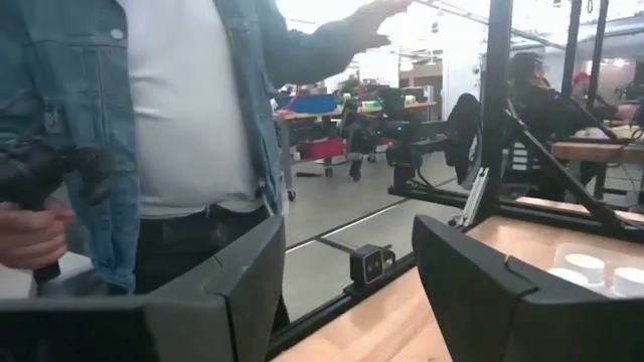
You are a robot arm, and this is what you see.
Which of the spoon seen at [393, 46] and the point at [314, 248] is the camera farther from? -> No spoon in view
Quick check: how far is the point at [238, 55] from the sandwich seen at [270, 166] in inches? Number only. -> Not visible
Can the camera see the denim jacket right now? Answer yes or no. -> Yes
